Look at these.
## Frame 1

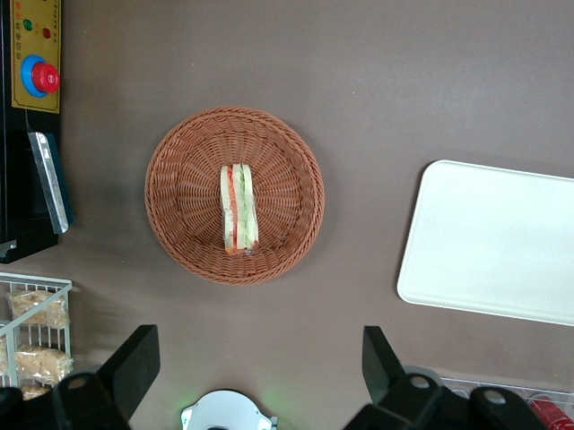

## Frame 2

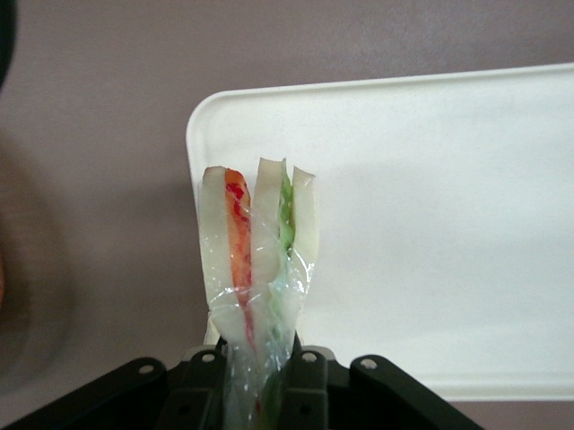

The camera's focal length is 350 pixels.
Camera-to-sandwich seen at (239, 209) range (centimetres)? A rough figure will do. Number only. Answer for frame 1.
53
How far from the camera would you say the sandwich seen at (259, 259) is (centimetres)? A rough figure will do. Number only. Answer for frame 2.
15
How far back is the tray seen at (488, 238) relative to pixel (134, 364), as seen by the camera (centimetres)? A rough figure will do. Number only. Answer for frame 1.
49
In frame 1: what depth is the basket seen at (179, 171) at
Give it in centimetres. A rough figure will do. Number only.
60
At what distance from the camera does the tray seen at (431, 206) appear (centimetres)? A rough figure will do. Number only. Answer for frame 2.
26
